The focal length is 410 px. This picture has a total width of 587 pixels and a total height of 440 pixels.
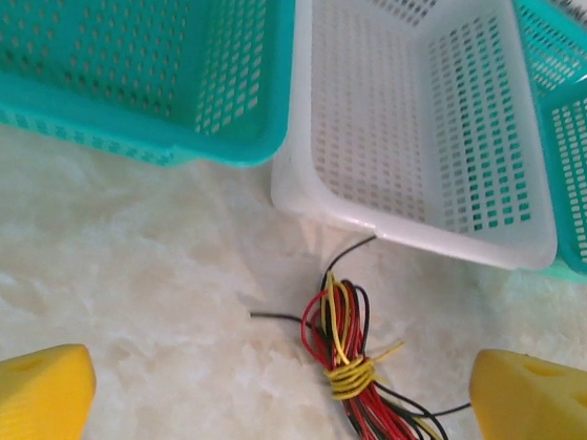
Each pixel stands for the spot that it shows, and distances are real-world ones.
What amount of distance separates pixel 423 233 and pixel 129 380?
0.210 metres

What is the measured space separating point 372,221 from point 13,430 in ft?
0.696

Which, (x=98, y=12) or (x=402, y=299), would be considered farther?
(x=402, y=299)

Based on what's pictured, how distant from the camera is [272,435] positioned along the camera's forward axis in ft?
0.955

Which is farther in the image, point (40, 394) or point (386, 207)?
point (386, 207)

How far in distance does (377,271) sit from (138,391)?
0.742 ft

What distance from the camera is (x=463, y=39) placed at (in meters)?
0.472

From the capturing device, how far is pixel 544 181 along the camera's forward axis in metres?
0.375

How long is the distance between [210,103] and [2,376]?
0.835 ft

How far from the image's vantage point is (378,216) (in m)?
0.257

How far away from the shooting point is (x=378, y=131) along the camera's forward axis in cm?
42.9

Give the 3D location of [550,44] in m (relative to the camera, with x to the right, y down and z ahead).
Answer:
(0.346, -0.236, 0.561)

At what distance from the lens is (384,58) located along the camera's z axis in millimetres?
472

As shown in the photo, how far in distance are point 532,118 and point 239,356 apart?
346 millimetres

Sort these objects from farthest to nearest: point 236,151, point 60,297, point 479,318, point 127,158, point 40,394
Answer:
point 479,318 > point 127,158 > point 60,297 > point 236,151 > point 40,394

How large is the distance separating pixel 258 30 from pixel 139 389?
0.803 feet

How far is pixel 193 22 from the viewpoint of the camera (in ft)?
1.138

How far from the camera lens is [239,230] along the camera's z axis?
0.323 meters

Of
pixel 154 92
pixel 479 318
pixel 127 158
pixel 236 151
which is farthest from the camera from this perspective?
pixel 479 318

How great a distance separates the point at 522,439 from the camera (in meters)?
0.079

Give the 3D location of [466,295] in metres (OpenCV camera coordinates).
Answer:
(0.182, 0.080, 0.440)

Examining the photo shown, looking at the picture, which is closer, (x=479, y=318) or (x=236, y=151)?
(x=236, y=151)

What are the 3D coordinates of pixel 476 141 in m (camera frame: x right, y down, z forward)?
(0.187, -0.081, 0.427)
